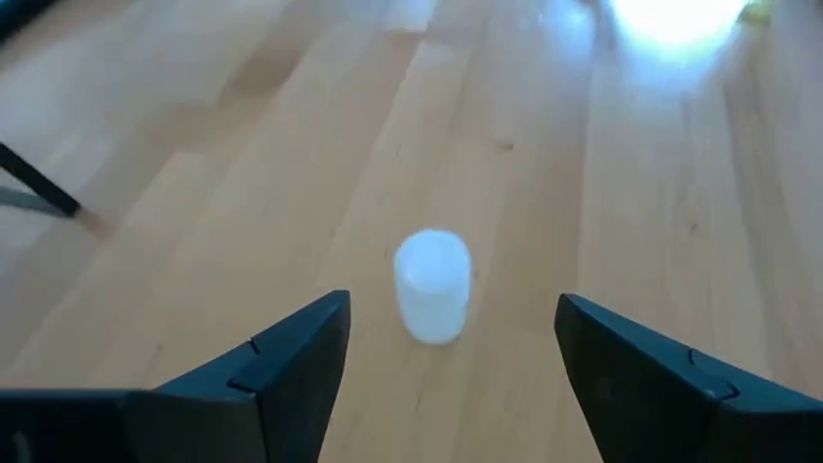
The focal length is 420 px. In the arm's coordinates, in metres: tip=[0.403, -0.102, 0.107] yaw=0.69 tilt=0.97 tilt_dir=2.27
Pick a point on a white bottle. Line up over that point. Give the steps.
White bottle: at (432, 257)
Going straight down, the gripper lands at: (440, 408)
Offset right in the image ≈ -0.004 m
Offset up in the image ≈ 0.044 m
Image right, in the arm's axes = (cos(yaw), sin(yaw)) = (cos(0.69), sin(0.69)) = (0.771, 0.637)
Image up, in the arm's axes = (-sin(yaw), cos(yaw)) = (-0.637, 0.771)
Move = offset right · image right + offset up · image up = -0.004 · (0.771, 0.637) + 0.044 · (-0.637, 0.771) = (-0.031, 0.031) m
Target = tip + move = (0.403, -0.102) + (-0.031, 0.031) = (0.372, -0.071) m
Distance to move = √((-0.031)² + 0.031²) = 0.044 m
Lined up to begin with (within 0.02 m)? 0.044 ≥ 0.02, so no
